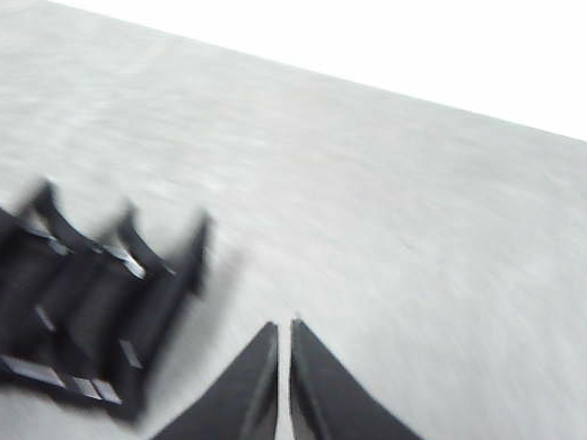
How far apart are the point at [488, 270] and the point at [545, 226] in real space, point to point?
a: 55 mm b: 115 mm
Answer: b
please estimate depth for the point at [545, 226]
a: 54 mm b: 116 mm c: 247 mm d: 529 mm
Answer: d
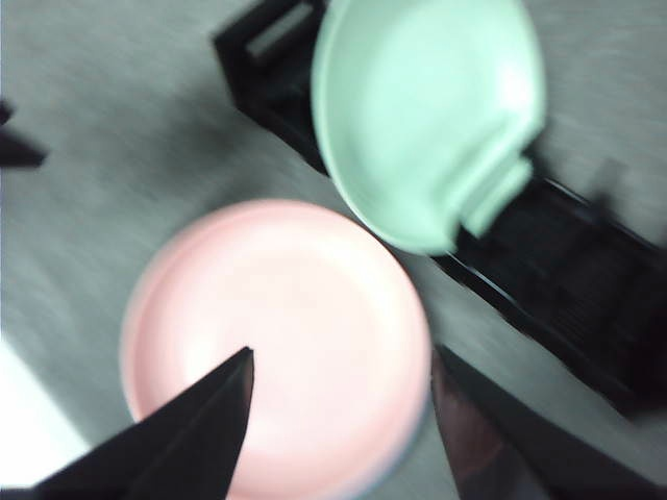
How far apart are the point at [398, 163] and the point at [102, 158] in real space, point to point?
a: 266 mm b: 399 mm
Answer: a
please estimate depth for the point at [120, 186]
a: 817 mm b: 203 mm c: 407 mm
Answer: c
